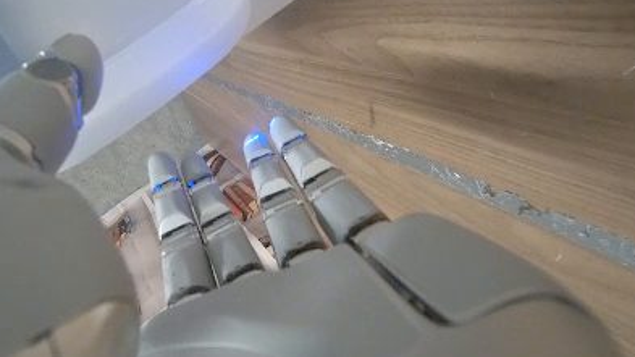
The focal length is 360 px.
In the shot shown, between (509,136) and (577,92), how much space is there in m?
0.047

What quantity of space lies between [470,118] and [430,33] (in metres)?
0.060

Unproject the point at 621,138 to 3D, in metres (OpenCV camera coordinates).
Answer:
(0.144, -0.018, 0.216)

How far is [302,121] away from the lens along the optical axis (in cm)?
47.4

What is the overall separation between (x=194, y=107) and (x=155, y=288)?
17.70 inches

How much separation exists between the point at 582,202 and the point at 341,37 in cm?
19.9

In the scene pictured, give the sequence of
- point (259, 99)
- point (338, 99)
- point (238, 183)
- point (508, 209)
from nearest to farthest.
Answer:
point (508, 209) < point (338, 99) < point (259, 99) < point (238, 183)

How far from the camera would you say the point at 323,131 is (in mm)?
447

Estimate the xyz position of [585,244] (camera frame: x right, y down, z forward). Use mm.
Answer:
(158, 38, 263)

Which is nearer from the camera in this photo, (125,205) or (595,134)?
(595,134)

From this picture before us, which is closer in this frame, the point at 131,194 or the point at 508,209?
the point at 508,209

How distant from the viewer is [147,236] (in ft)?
2.662

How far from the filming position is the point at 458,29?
0.246m

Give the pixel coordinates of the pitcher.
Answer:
(117, 0)

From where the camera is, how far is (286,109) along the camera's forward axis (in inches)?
19.46

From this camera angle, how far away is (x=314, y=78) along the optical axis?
40.0 centimetres

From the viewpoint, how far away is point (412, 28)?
270 mm

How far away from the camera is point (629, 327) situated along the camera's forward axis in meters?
0.273
